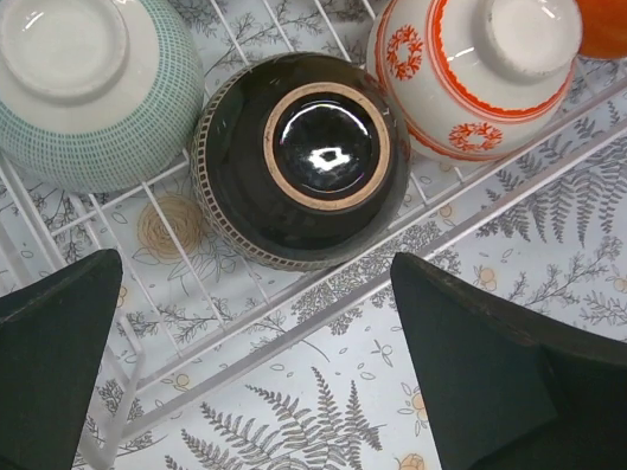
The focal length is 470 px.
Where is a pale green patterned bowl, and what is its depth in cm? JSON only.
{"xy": [85, 72], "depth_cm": 18.2}
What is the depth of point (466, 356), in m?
0.098
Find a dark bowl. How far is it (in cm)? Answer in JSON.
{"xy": [301, 154], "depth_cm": 18.5}
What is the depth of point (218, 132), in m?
0.200
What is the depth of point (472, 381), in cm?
9.6
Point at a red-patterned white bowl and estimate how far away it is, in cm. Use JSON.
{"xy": [475, 43], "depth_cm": 20.9}
